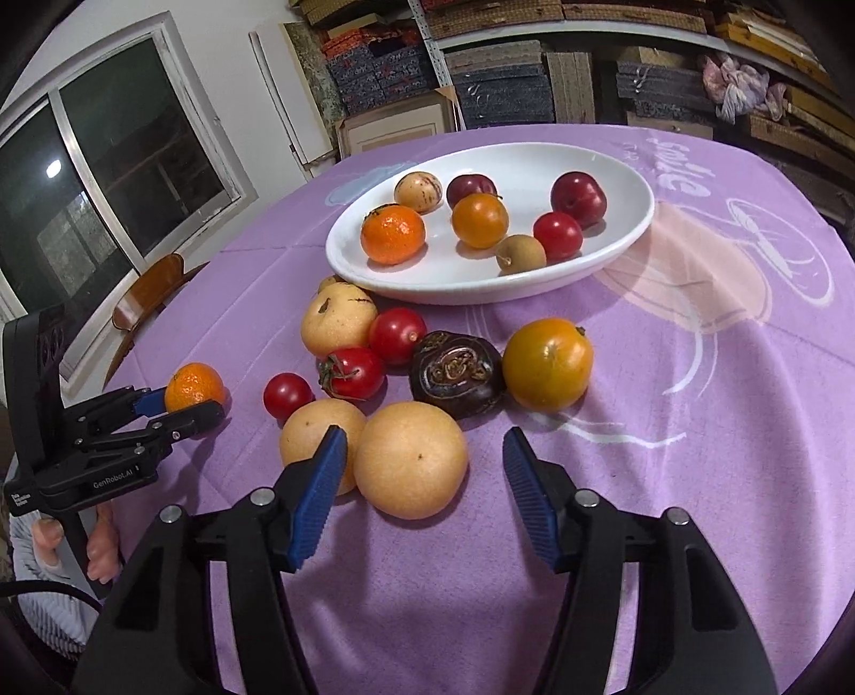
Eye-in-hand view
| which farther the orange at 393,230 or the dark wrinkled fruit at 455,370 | orange |
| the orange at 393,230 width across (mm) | 46 |
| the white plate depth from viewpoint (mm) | 210 |
